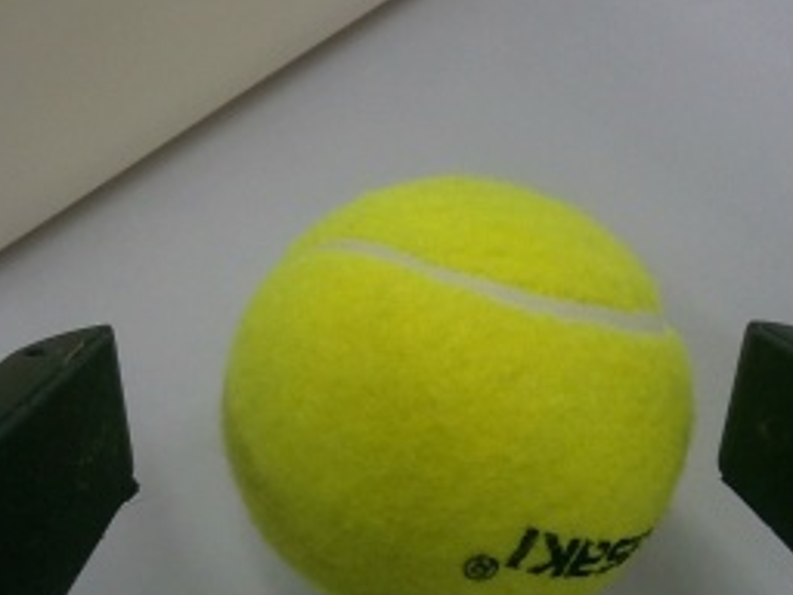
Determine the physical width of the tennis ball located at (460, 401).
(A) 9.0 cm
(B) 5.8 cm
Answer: (B) 5.8 cm
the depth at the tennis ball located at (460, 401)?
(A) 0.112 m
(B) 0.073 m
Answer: (B) 0.073 m
